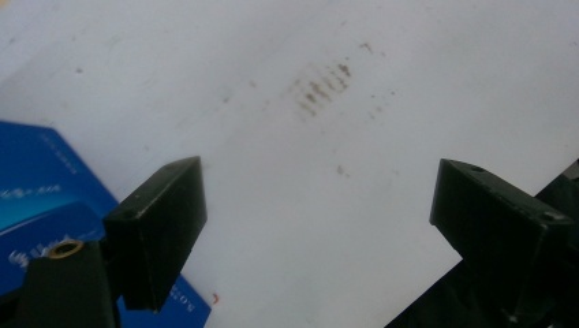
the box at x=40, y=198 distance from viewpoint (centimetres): 21.6
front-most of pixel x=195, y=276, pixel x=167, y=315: pixel x=167, y=315
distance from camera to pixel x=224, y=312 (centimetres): 31.2
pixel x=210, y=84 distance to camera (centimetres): 30.1
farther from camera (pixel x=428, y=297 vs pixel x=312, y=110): pixel x=428, y=297
